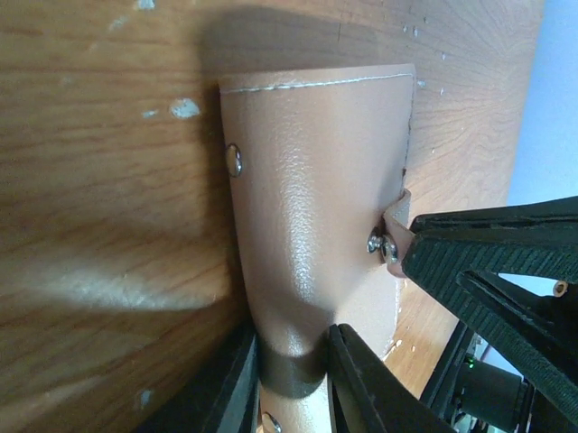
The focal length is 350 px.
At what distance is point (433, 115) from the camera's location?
0.19 metres

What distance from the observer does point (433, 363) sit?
32.9 centimetres

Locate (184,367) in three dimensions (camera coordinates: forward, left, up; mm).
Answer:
(82, 24, -35)

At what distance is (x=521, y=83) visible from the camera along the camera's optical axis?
0.45 metres

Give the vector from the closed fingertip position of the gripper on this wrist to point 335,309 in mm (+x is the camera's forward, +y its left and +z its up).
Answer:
(1, -12, 10)

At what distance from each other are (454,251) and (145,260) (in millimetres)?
78

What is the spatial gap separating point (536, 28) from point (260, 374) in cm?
57.2

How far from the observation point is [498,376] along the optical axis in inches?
15.37

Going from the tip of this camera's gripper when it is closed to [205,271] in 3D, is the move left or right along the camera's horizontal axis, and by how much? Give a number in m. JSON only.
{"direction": "left", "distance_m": 0.020}

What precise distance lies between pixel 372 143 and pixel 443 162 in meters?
0.15

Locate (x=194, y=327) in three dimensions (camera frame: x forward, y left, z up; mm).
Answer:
(82, 21, -25)

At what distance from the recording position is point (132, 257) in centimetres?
6.6

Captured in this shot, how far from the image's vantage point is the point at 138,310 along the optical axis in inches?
2.73

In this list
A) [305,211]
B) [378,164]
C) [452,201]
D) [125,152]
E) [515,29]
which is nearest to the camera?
[125,152]

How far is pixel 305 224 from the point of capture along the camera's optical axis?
0.271 feet

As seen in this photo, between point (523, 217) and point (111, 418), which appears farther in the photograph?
point (523, 217)

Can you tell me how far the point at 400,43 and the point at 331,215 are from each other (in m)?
0.09

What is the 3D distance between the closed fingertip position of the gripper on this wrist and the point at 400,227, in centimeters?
4.8

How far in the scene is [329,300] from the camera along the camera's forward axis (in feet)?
0.30

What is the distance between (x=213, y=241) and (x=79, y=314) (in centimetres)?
3.1

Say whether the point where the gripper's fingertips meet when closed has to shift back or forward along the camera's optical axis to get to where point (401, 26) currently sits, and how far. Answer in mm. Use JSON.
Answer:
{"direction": "forward", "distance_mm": 44}

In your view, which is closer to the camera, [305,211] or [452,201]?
[305,211]

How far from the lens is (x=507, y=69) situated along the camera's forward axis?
1.140ft

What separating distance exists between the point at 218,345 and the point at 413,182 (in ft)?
0.45

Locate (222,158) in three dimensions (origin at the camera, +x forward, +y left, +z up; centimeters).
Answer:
(7.9, 1.4, 1.3)

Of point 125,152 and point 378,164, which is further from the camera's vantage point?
point 378,164

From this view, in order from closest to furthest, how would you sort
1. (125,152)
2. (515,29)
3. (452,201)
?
1. (125,152)
2. (452,201)
3. (515,29)
